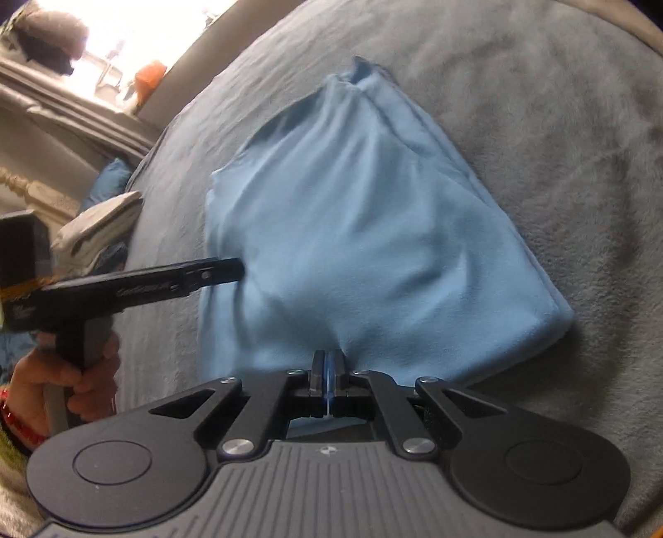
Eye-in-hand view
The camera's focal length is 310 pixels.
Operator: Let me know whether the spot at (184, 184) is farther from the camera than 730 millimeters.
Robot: no
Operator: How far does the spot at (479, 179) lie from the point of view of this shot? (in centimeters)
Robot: roughly 15 centimeters
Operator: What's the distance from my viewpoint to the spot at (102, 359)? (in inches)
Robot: roughly 7 inches
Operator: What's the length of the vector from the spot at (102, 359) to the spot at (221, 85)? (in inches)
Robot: roughly 29 inches
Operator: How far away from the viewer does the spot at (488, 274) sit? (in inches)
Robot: roughly 5 inches
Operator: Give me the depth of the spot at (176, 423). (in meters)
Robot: roughly 0.06 meters
